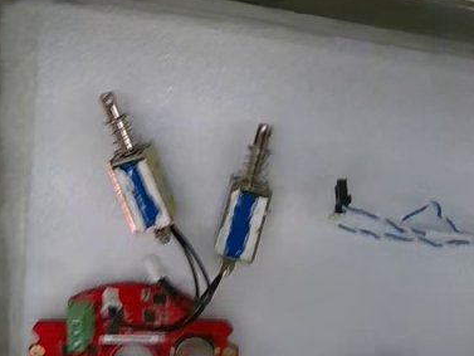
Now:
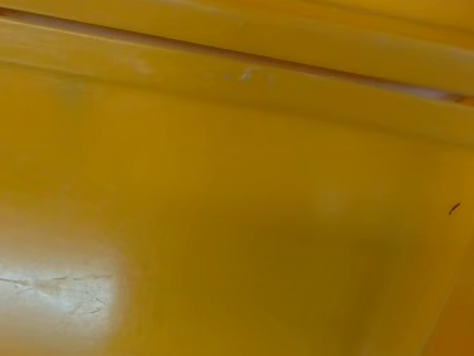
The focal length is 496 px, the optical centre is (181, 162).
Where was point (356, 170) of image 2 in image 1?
out of view
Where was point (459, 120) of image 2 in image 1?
out of view
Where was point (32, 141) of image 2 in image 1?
out of view
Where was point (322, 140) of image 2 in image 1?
out of view
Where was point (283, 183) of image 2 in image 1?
out of view
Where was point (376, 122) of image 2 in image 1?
out of view
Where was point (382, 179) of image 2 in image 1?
out of view
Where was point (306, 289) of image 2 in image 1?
out of view
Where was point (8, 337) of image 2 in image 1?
out of view
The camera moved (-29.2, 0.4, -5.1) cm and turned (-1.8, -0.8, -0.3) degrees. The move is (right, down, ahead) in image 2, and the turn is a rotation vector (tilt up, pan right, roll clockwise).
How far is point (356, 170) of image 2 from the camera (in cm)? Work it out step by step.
In image 1: out of view, so can't triangulate
Estimated depth ≈ 25.3 cm
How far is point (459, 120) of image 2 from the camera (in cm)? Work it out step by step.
In image 1: out of view, so can't triangulate
Estimated depth ≈ 17.5 cm
